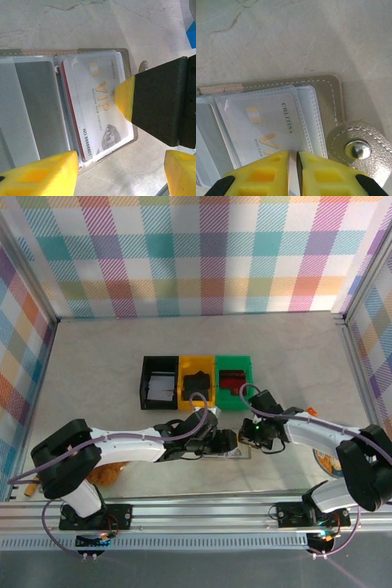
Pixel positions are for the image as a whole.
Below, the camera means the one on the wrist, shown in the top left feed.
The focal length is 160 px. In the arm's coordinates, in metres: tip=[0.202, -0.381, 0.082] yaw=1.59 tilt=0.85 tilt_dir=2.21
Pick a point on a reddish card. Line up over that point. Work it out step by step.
Reddish card: pixel (76, 129)
Going straight down, the gripper lands at: (77, 142)
Error right in the image ≈ -0.001 m
Error up in the image ≈ 0.011 m
Image right, in the arm's axes = (cos(yaw), sin(yaw)) = (cos(1.59), sin(1.59)) = (-0.019, 1.000)
Image up, in the arm's axes = (-sin(yaw), cos(yaw)) = (-1.000, -0.019)
Move = error right × image right + error up × image up = -0.001 × (-0.019, 1.000) + 0.011 × (-1.000, -0.019) = (-0.011, -0.001) m
Target = tip + move = (0.202, -0.381) + (-0.011, -0.001) = (0.191, -0.382) m
Distance to move = √((-0.011)² + (-0.001)²) = 0.011 m
Lined up before the move (within 0.02 m)? 0.011 < 0.02, so yes
